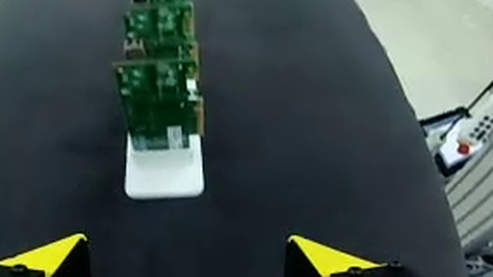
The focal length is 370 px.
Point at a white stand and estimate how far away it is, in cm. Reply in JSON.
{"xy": [156, 173], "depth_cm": 37.3}
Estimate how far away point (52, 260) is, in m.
0.09
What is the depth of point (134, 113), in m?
0.31
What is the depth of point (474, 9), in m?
2.06
